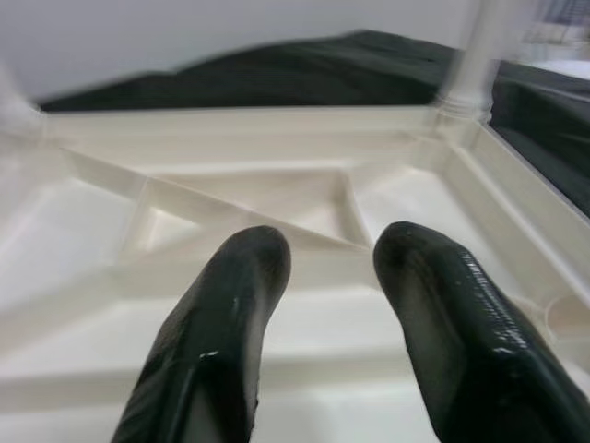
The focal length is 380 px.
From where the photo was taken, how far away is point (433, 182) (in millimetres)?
313

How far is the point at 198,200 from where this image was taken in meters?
0.256

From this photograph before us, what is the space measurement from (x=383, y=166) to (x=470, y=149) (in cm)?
9.0

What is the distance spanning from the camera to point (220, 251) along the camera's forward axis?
81 mm

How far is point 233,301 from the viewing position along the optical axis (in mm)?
63

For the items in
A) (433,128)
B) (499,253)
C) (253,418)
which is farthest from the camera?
(433,128)

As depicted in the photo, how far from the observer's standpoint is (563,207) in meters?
0.232

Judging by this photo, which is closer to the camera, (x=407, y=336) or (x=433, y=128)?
(x=407, y=336)

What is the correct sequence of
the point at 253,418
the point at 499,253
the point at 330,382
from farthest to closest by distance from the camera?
1. the point at 499,253
2. the point at 330,382
3. the point at 253,418

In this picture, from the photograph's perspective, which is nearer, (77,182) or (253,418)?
(253,418)

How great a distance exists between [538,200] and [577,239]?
0.136ft

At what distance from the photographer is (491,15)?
1.037ft

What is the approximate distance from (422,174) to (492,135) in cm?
7.1

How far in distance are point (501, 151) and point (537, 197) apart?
0.064 metres

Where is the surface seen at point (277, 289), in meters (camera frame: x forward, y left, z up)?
(0.083, 0.004, -0.016)

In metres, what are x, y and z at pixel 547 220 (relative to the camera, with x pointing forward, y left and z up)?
(0.240, -0.162, -0.002)

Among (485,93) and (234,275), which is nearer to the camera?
(234,275)

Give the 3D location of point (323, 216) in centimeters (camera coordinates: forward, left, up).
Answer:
(26.6, -1.8, 0.1)

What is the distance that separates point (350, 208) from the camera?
0.265 meters

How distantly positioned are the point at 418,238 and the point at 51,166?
312 mm

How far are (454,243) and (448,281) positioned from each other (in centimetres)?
1.4

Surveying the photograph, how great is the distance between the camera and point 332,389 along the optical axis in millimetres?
141

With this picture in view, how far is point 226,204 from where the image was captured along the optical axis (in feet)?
0.825
